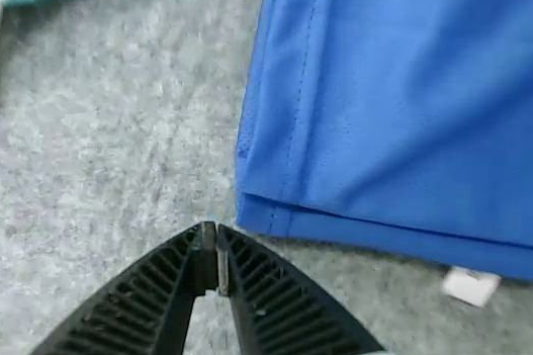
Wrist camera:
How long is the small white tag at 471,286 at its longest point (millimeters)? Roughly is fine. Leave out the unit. 16
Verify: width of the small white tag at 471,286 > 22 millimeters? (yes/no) No
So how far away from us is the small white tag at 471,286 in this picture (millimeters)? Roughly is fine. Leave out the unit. 144
